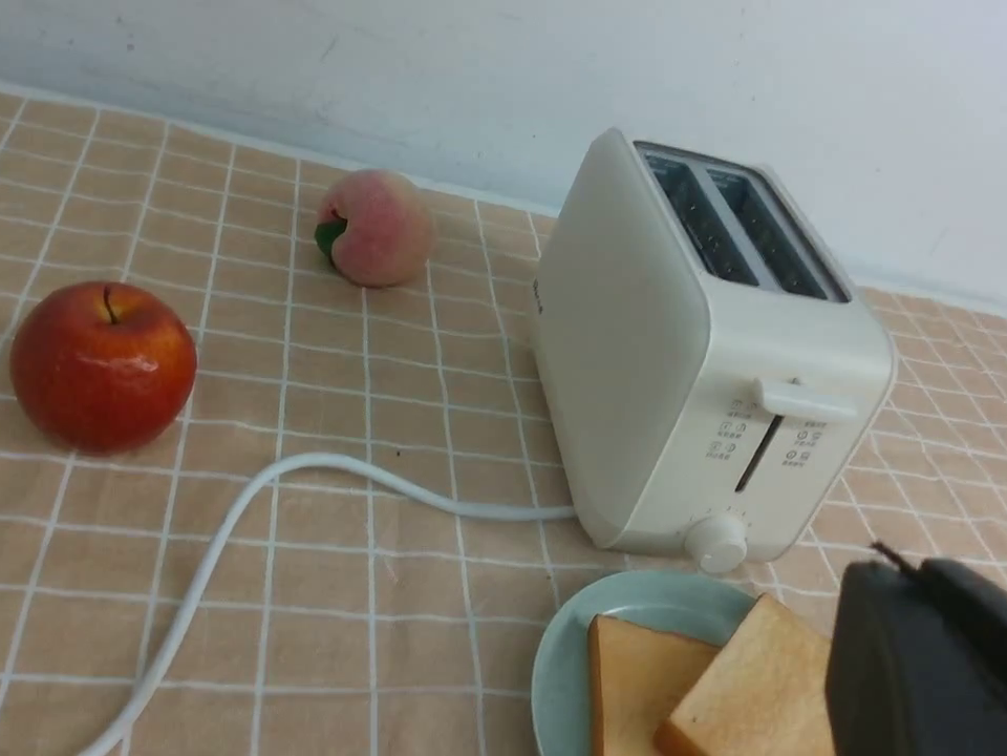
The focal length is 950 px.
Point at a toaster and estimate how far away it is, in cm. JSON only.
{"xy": [713, 344], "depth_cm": 42.5}
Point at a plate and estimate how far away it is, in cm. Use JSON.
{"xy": [677, 602], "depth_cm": 49.7}
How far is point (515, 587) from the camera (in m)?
0.478
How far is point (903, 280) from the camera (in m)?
0.975
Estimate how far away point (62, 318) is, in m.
0.415
